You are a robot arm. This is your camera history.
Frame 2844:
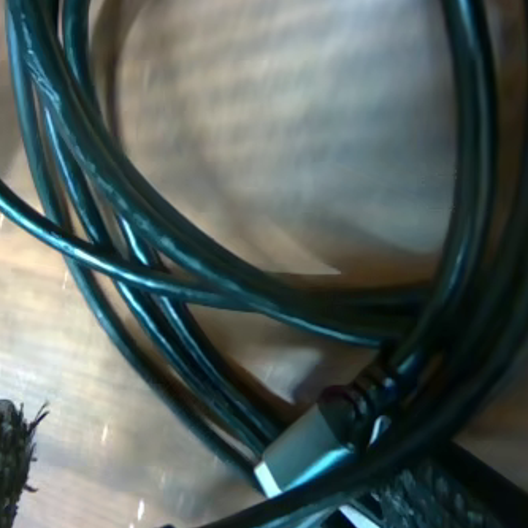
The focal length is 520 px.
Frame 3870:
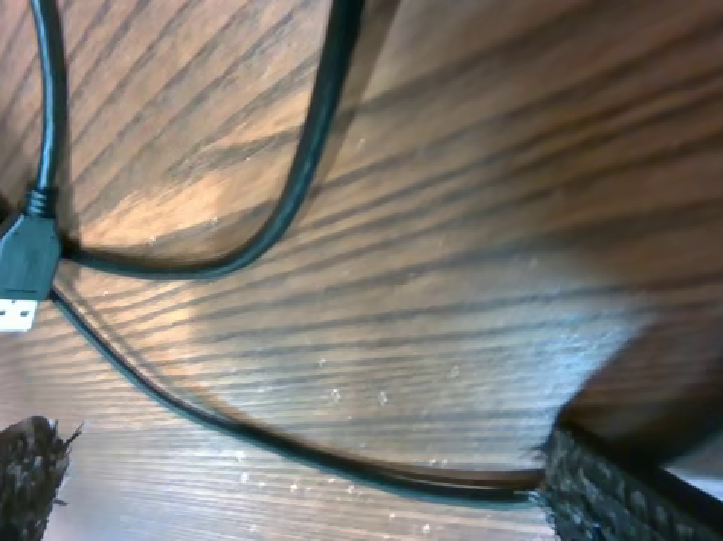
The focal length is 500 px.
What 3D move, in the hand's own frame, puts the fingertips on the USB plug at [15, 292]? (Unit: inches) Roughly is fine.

left 3, then up 0, then forward 2

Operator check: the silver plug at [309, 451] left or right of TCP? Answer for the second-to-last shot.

right

